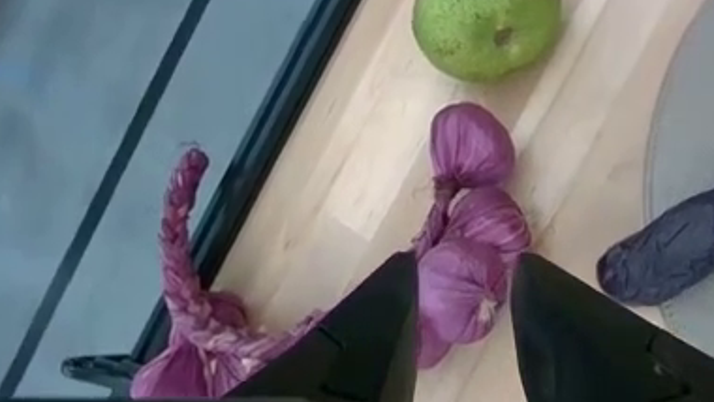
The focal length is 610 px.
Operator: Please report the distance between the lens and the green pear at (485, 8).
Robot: 30.5 centimetres
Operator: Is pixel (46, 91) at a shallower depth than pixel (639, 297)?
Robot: No
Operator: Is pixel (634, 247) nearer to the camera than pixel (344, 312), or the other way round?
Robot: Pixel (344, 312)
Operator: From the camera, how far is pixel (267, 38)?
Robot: 175.1 centimetres
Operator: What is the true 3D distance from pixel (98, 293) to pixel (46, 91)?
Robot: 86.1 centimetres
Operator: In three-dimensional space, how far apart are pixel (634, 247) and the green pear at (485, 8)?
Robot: 13.9 centimetres
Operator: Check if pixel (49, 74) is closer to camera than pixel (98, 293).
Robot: No
